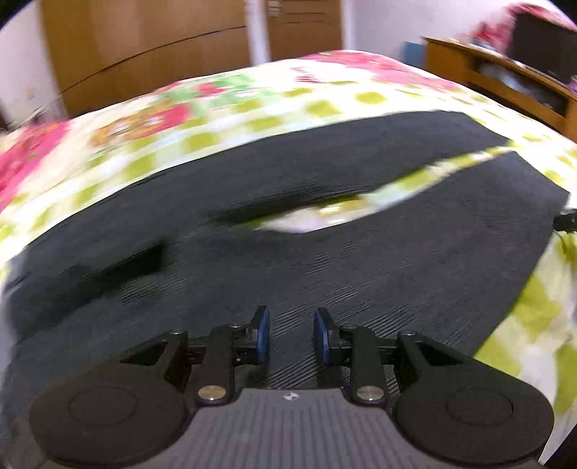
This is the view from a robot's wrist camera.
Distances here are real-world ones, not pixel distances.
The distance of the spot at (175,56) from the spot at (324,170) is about 213.5 centimeters.
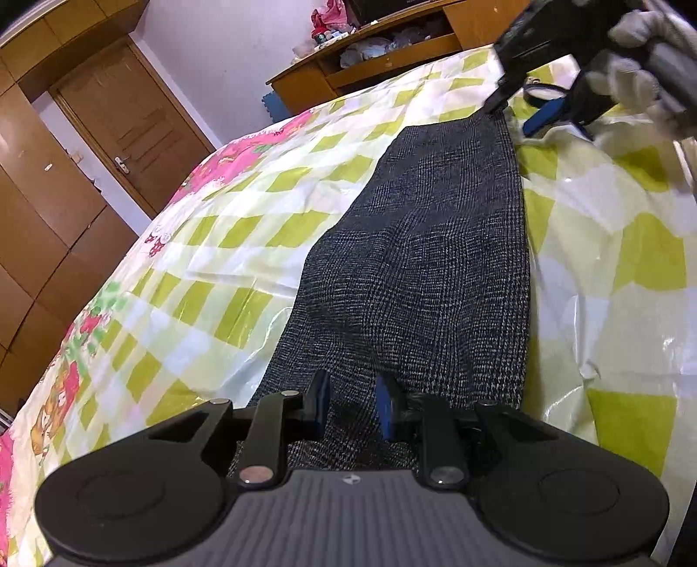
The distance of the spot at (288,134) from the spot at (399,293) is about 68.1 centimeters.
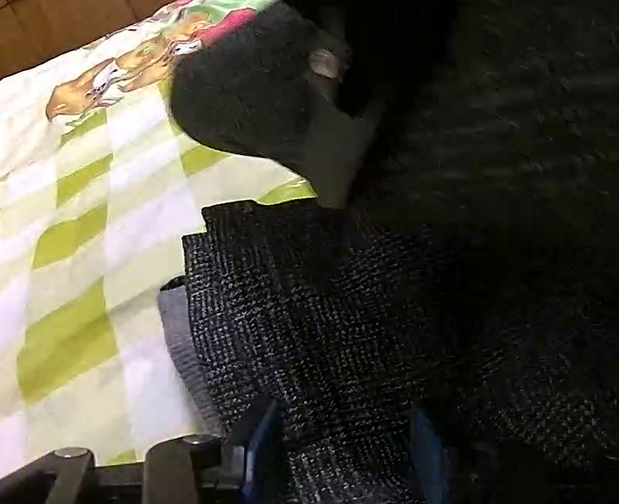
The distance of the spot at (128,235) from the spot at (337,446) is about 20.5 centimeters.
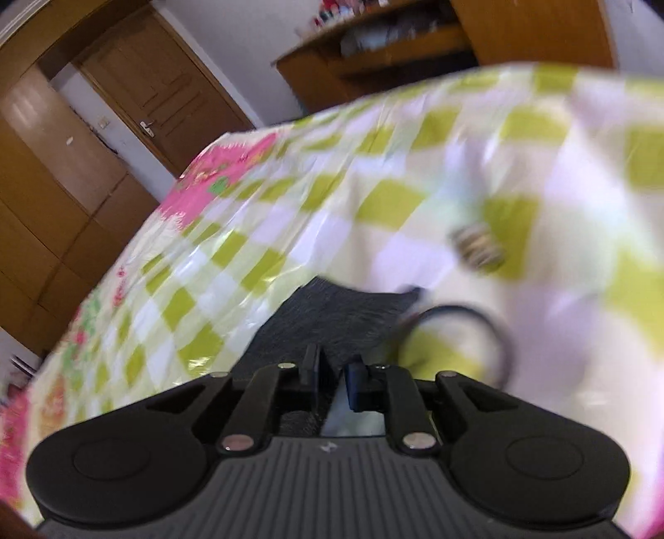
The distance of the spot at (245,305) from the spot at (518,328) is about 24.9 centimeters.
